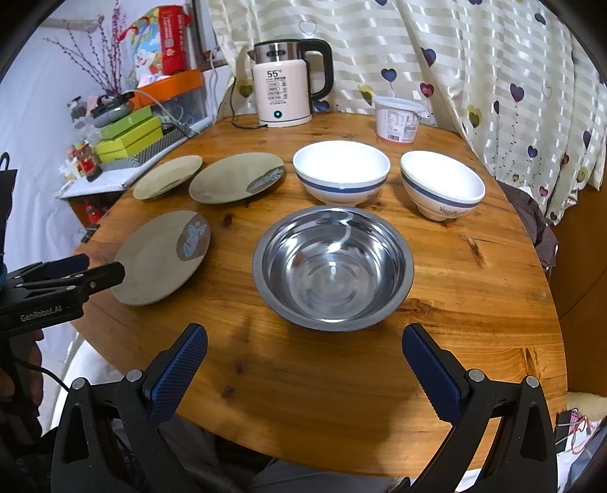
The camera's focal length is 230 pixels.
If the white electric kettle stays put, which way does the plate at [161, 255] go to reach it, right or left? right
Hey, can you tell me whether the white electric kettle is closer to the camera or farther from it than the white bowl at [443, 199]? farther
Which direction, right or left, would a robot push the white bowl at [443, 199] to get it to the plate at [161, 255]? left
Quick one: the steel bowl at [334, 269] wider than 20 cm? No.
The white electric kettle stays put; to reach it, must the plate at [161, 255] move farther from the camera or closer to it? farther
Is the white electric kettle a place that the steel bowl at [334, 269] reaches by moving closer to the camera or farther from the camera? farther
